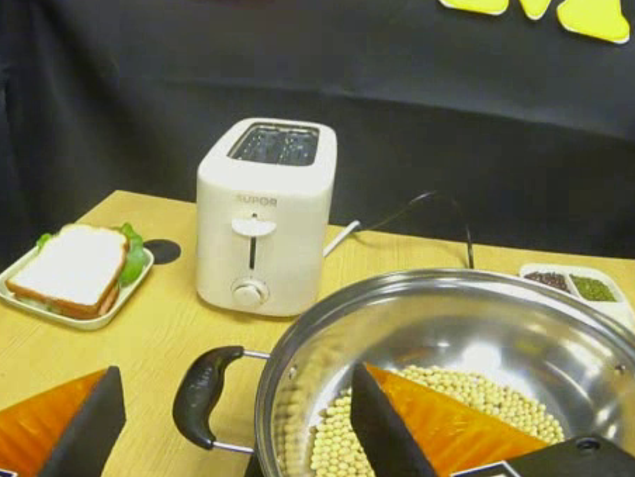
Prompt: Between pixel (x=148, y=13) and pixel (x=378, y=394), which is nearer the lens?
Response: pixel (x=378, y=394)

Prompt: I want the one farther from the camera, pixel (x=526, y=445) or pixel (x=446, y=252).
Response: pixel (x=446, y=252)

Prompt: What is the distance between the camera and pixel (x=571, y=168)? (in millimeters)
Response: 645 mm

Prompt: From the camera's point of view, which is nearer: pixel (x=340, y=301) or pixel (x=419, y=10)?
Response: pixel (x=340, y=301)

